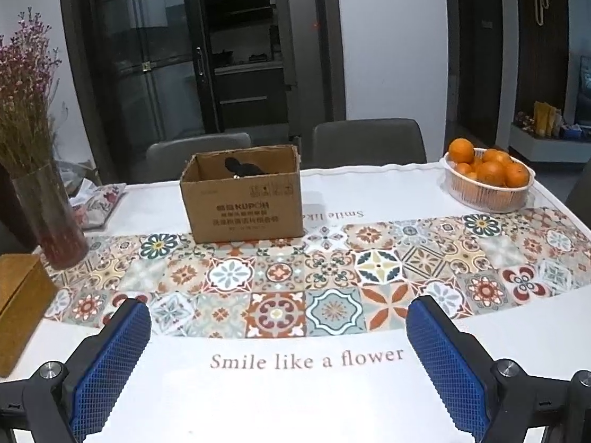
To fit around the box seen at (226, 209), the fingers should spread 229 mm.
The photo places the woven basket seen at (497, 199) at a depth of 633 mm.
The distance between the lens and the box seen at (226, 209) is 637 mm.
